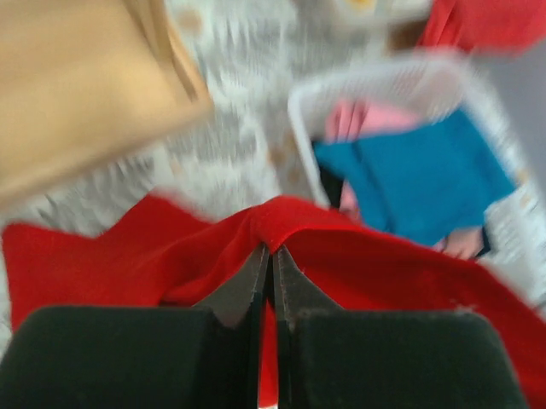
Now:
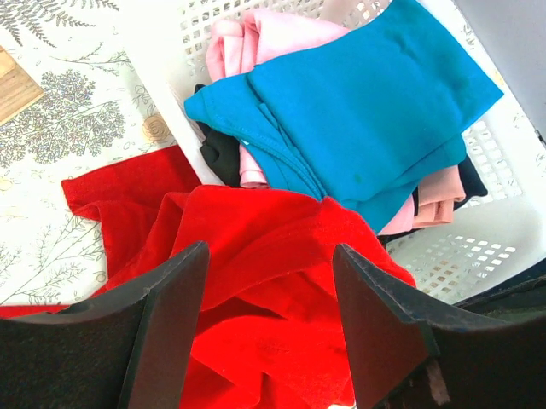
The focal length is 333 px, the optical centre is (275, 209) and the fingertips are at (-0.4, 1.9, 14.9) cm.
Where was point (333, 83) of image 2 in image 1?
[406, 158]
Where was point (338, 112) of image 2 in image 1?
[406, 177]
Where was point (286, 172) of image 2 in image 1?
[369, 205]
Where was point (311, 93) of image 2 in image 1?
[392, 161]
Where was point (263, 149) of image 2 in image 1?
[358, 188]
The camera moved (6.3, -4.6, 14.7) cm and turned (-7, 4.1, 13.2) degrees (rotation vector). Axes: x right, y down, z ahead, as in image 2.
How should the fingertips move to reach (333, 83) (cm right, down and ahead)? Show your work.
Same point in image 1: (406, 158)
Lens distortion: small
Without the rotation = (406, 158) rotated by (7, -4.1, -13.2) degrees = (363, 91)
Disparity in x = 363 - 333 = 30 px
Pixels from centre = 363 - 275 = 88 px
Depth = (focal length * move right - pixels from centre * move ahead) / disparity = (333 * 6.3 - 88 * 14.7) / 30 = (2097.9 - 1293.6) / 30 = 804.3 / 30 = 26.8 cm
Right of the camera = (x - centre x) * depth / focal length = (333 - 275) * 26.8 / 333 = 4.7 cm
Down from the camera = (y - centre y) * depth / focal length = (83 - 209) * 26.8 / 333 = -10.1 cm
From the fingertips = (right, down, depth) - fingertips = (4.7, -10.1, 26.8) - (-0.4, 1.9, 14.9) = (5.1, -12.0, 11.9) cm
If I closed now, would that point be between the fingertips? no
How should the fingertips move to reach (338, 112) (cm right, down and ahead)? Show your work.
Same point in image 1: (406, 177)
Lens distortion: small
Without the rotation = (406, 177) rotated by (7, -4.1, -13.2) degrees = (367, 110)
Disparity in x = 367 - 338 = 29 px
Pixels from centre = 367 - 275 = 92 px
Depth = (focal length * move right - pixels from centre * move ahead) / disparity = (333 * 6.3 - 92 * 14.7) / 29 = (2097.9 - 1352.4) / 29 = 745.5 / 29 = 25.7 cm
Right of the camera = (x - centre x) * depth / focal length = (338 - 275) * 25.7 / 333 = 4.9 cm
Down from the camera = (y - centre y) * depth / focal length = (112 - 209) * 25.7 / 333 = -7.5 cm
From the fingertips = (right, down, depth) - fingertips = (4.9, -7.5, 25.7) - (-0.4, 1.9, 14.9) = (5.3, -9.4, 10.8) cm
If I closed now, would that point be between the fingertips? no
